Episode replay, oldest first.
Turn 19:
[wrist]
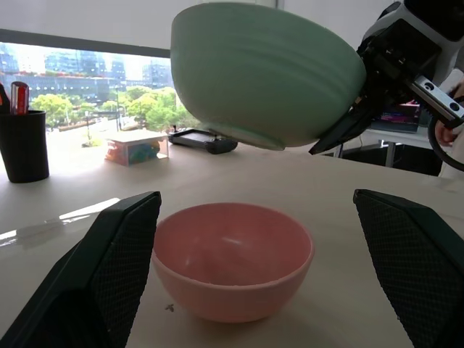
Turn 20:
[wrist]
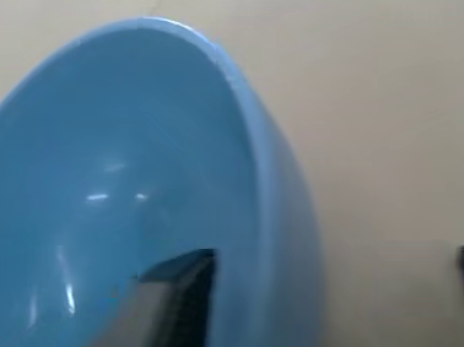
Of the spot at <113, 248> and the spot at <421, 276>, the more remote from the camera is the spot at <113, 248>.
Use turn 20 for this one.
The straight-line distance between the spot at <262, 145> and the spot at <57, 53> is 9 cm.
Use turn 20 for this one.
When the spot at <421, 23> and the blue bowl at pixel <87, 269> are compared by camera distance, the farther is the blue bowl at pixel <87, 269>.
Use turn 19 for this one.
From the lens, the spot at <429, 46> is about 19 cm away.
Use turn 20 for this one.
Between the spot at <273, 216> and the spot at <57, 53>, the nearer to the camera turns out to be the spot at <273, 216>.
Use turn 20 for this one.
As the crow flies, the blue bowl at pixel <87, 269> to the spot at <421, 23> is 13 cm.
